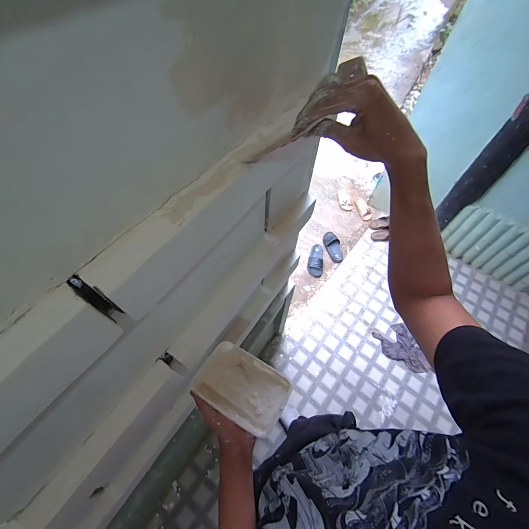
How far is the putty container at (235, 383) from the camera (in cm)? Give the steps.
Edges: (205, 361), (280, 414)
Physical size: about 18.0 cm
Size in the image = sqrt((280 - 205)^2 + (414 - 361)^2) = 92 px
Focal length: about 260 px
Depth = focal length * physical size / size in the image = 260 * 18.0 / 92 = 50.9 cm
